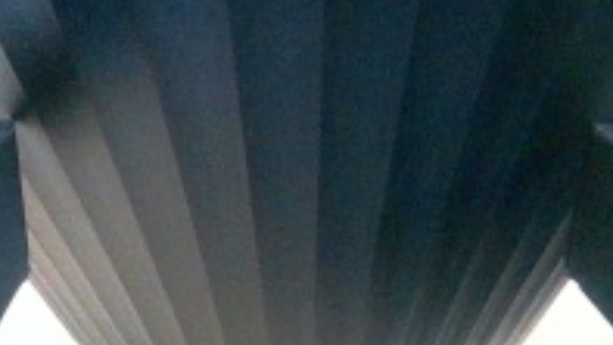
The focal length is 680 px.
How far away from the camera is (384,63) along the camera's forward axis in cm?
7.7

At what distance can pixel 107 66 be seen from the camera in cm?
7.7

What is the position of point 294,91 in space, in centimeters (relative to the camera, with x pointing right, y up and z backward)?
(-0.2, 1.0, -7.9)

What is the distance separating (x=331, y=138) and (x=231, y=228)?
0.023 m

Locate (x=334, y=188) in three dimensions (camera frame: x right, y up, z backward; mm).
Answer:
(4, -2, -93)

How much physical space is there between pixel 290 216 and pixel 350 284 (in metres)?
0.025

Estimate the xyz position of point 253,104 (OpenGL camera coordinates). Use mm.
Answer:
(-7, 8, -81)

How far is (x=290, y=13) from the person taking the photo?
71 mm

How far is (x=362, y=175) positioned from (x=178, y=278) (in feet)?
0.140

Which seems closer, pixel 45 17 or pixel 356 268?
pixel 45 17

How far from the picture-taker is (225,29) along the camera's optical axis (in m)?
0.072

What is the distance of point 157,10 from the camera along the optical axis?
7.0cm

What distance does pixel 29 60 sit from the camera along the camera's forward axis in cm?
7.8

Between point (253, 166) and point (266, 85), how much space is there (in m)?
0.014

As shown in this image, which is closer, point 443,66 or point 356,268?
point 443,66

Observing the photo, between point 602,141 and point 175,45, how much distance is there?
0.060 meters

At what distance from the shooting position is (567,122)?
9.4 cm

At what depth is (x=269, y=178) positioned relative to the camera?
0.298 ft

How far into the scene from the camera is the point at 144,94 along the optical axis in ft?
0.262
